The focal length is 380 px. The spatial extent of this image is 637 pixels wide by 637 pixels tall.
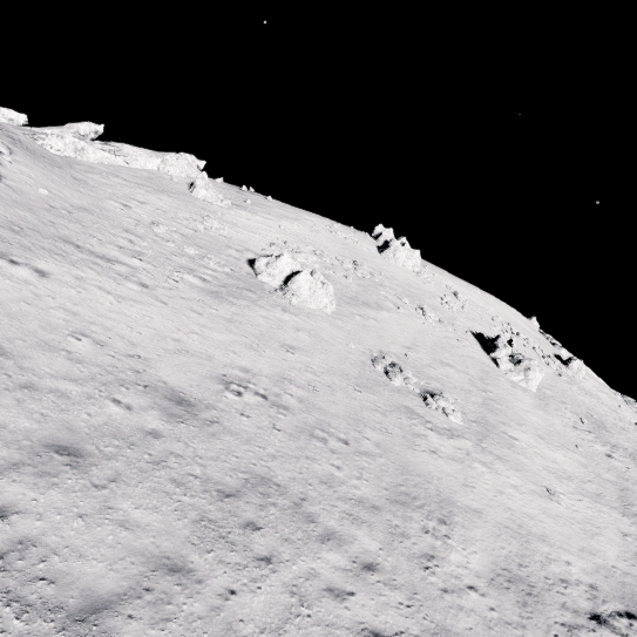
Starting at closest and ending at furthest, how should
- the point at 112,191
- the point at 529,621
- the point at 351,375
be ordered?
1. the point at 529,621
2. the point at 351,375
3. the point at 112,191

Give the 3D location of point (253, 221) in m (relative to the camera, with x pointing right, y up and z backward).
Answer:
(-7.29, 11.10, -42.35)

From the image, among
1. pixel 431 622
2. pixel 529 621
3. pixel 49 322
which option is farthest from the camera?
pixel 49 322

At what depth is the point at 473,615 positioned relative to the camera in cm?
1167

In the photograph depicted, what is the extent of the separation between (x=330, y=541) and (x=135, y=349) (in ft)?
34.0

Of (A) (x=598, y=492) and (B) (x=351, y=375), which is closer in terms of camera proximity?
(B) (x=351, y=375)

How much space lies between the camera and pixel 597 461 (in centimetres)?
2954

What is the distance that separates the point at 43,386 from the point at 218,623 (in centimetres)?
842

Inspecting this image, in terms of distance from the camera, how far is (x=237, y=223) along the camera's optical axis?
39404mm

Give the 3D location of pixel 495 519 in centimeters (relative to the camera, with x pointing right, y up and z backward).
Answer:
(793, -894, -1698)

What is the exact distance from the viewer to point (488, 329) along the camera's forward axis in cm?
4956

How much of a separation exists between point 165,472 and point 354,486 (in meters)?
6.98

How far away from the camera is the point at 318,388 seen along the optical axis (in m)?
19.5

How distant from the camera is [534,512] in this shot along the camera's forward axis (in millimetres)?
19073

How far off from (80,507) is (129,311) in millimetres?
10476

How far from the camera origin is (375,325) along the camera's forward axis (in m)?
31.9

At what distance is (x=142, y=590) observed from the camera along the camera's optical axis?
27.0 feet

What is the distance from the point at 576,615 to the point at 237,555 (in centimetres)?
1292

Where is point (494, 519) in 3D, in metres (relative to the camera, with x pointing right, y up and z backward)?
(7.86, -8.92, -16.93)

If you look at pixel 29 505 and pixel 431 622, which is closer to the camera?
pixel 29 505

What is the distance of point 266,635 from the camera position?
850cm

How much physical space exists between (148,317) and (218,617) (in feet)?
43.3

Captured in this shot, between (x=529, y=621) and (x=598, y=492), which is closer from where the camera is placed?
(x=529, y=621)
